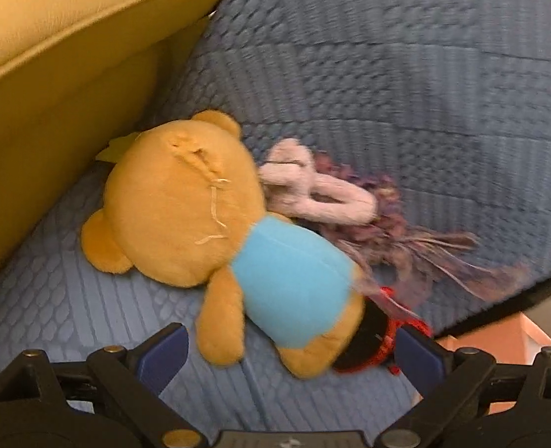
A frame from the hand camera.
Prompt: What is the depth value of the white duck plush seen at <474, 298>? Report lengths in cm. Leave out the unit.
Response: Not in frame.

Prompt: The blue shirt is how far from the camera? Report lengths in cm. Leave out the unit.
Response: 24.2

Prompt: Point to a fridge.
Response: Can't see any fridge.

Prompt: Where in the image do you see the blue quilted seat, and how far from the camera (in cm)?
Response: <45, 298>, 21.1 cm

